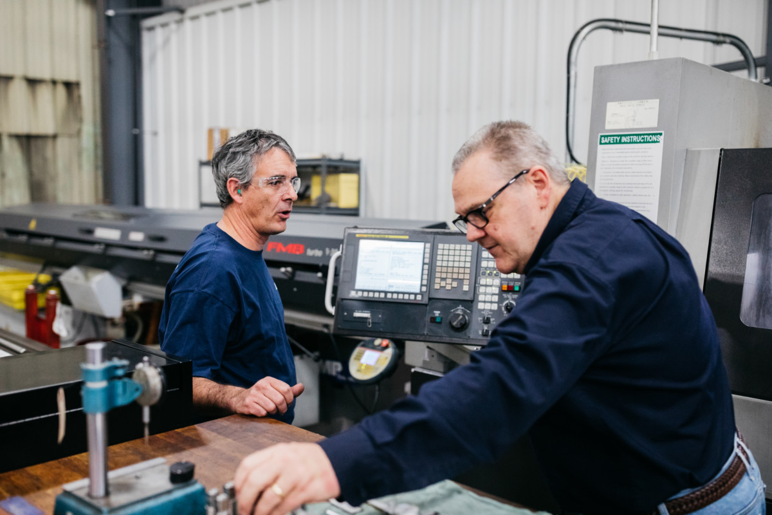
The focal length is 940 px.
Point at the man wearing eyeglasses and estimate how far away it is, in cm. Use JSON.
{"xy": [237, 286], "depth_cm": 228.5}
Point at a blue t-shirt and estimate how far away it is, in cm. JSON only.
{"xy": [226, 315], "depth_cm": 224.7}
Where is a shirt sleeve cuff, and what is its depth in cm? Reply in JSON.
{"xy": [352, 463], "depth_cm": 155.9}
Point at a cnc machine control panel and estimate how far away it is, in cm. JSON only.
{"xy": [421, 286], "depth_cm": 267.4}
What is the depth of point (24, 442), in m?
1.832
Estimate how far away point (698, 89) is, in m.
2.323
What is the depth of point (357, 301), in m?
2.709
